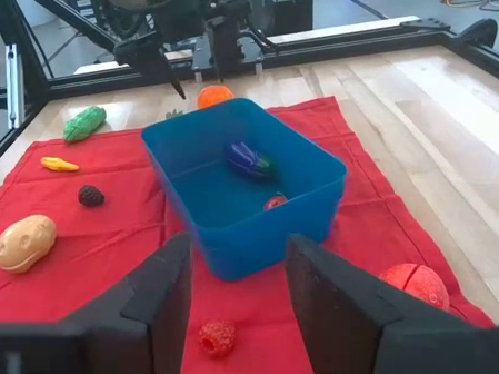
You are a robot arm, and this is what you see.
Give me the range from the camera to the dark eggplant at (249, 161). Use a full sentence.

The dark eggplant at (249, 161) appears at a camera distance of 39.2 centimetres.

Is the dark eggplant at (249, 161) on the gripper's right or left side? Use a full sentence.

The side of the gripper that the dark eggplant at (249, 161) is on is the right.

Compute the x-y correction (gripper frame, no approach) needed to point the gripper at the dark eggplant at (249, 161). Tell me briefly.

Go 3.6 centimetres to the right and 4.7 centimetres down.

